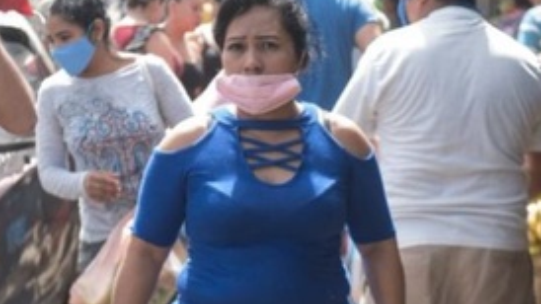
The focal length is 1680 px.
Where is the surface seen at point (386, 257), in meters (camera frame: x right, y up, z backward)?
(0.33, -0.30, -4.83)

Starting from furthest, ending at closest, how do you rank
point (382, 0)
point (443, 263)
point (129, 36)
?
point (382, 0)
point (129, 36)
point (443, 263)

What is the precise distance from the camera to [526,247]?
19.8ft

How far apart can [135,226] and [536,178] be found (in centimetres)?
229

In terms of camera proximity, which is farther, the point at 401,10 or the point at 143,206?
the point at 401,10

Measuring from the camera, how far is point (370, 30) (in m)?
7.93

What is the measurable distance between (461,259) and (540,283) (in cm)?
240

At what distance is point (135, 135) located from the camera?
6.33 m

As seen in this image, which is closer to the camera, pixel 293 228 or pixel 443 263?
pixel 293 228

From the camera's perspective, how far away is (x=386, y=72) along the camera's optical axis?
6.00 metres

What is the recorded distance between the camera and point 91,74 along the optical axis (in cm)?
644

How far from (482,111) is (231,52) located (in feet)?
4.76

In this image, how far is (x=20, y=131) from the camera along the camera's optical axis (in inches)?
200

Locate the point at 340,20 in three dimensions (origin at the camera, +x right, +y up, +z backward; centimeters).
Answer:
(33, 62, -793)

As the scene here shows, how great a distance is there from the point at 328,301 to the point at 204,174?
1.58 feet

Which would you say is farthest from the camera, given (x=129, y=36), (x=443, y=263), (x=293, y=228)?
(x=129, y=36)

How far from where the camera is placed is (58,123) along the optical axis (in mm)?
6518

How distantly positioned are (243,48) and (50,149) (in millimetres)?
1994

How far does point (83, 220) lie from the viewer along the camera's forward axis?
21.2ft

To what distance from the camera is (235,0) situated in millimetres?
4758

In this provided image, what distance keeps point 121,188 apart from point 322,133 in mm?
1775

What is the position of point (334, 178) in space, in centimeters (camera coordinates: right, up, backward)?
(18, -7, -459)

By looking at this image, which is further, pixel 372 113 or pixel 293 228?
pixel 372 113
